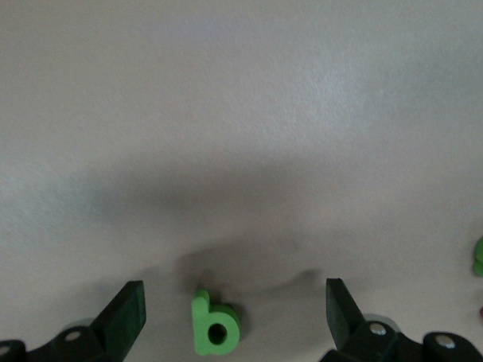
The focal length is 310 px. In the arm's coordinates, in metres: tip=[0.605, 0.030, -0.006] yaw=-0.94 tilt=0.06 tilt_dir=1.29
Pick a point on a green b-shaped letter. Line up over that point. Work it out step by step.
Green b-shaped letter: at (216, 324)
Spot straight below the gripper: (236, 283)
Gap right in the picture ≈ -0.011 m
Gap up in the picture ≈ -0.023 m
Picture right, in the arm's axes = (cos(yaw), sin(yaw)) = (cos(-0.94), sin(-0.94)) = (0.590, -0.808)
Picture up, in the arm's axes = (-sin(yaw), cos(yaw)) = (0.808, 0.590)
Move = gap right × picture right + gap up × picture up = -0.011 × (0.590, -0.808) + (-0.023) × (0.808, 0.590) = (-0.025, -0.005) m
Target = tip + move = (0.605, 0.030) + (-0.025, -0.005) = (0.580, 0.025) m
Length of the move = √((-0.025)² + (-0.005)²) = 0.025 m
Already lined up (within 0.02 m)? 0.025 ≥ 0.02, so no
